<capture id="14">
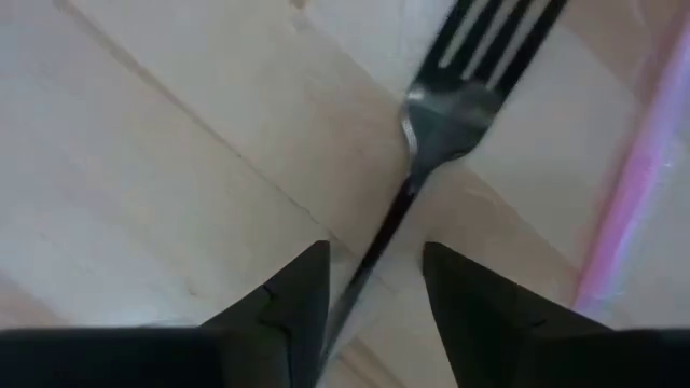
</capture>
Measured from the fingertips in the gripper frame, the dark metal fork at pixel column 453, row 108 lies 0.8 inches right, 1.7 inches up and 0.3 inches forward.
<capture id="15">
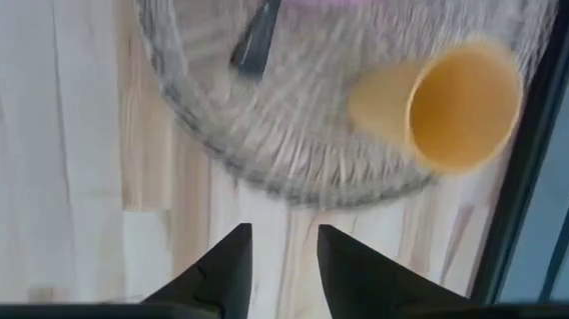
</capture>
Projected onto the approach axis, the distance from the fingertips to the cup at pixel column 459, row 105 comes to 5.8 inches.
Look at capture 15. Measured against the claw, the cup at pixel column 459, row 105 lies right.
